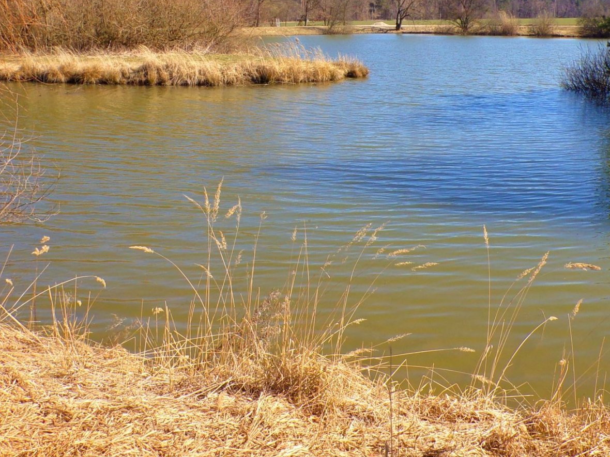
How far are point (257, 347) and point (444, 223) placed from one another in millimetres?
4824

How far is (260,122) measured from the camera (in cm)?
1779

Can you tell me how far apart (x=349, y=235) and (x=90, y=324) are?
3.29 m

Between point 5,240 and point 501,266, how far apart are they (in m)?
5.37

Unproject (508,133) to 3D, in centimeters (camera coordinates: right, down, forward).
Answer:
(508, -237, 1641)

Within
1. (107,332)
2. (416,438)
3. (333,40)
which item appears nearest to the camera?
(416,438)

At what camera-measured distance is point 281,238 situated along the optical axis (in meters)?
7.98

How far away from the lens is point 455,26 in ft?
249

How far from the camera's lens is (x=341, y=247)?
24.6 feet

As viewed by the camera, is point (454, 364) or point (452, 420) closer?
point (452, 420)

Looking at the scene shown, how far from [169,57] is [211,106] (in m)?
6.49

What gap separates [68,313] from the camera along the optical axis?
19.1 ft

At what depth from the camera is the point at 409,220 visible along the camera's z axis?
28.2 feet

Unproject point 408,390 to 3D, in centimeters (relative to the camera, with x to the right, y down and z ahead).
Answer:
(65, 101, 424)

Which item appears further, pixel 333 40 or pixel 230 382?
pixel 333 40

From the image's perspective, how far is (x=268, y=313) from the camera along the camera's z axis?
15.8 ft

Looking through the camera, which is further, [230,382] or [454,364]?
[454,364]

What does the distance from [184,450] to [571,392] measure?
2642 millimetres

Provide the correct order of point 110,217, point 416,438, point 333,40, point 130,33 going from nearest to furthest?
point 416,438
point 110,217
point 130,33
point 333,40

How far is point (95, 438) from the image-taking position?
118 inches

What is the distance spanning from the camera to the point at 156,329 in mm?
5436

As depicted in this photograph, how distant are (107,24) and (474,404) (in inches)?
1137

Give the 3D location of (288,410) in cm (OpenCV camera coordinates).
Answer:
(-7, 89, 342)
